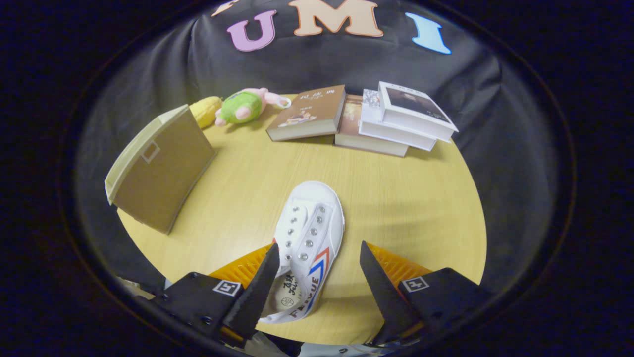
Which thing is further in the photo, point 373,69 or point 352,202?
point 373,69

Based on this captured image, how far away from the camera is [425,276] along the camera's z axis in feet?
0.22

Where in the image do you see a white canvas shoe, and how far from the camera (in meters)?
(309, 238), 0.182 meters

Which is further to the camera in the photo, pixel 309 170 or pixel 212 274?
pixel 309 170

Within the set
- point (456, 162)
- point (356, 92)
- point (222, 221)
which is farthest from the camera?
point (356, 92)

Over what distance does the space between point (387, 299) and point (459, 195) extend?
327mm

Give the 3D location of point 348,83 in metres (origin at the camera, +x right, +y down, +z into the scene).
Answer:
(0.120, -0.511, 0.577)

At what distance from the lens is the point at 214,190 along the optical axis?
299mm

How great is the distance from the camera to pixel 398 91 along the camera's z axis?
33.3cm

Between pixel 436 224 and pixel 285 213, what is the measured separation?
260 millimetres

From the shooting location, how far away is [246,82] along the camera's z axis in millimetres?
625

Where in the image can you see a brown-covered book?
[308, 114]

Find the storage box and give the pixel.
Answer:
[161, 168]

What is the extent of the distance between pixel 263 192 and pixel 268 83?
70.7 cm

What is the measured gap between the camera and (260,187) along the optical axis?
0.30m

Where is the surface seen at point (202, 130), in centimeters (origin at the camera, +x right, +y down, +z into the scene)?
(-43.9, -23.1, 45.3)

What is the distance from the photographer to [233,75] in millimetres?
574

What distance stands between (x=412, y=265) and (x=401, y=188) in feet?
0.70

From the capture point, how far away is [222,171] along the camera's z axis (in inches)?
13.03

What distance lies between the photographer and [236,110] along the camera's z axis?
354 mm
